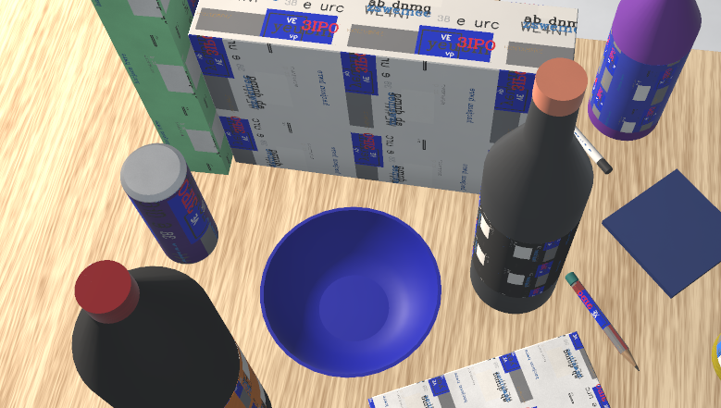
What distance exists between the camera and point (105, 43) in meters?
0.929

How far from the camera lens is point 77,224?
83.6cm

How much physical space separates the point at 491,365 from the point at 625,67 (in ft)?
0.903

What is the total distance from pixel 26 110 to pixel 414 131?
1.348 ft

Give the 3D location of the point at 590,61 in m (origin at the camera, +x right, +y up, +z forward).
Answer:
(0.228, 0.141, 0.883)

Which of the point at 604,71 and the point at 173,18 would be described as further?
the point at 604,71

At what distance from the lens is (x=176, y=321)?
0.508 metres

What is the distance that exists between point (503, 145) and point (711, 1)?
1395 mm

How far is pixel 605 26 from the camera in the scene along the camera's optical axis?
1790mm

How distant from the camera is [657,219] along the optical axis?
79.6 cm

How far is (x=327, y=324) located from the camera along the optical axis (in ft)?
2.539

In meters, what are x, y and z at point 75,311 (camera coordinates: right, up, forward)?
(-0.254, -0.096, 0.797)

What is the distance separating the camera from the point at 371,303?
0.780 m

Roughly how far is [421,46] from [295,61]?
3.85 inches

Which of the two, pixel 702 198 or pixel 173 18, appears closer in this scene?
pixel 173 18

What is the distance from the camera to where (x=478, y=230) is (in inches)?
27.12

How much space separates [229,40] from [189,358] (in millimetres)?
265

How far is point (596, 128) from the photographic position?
0.849m

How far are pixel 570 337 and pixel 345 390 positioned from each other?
192 millimetres

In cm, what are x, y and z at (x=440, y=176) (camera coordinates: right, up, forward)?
(7.2, 2.5, 80.7)
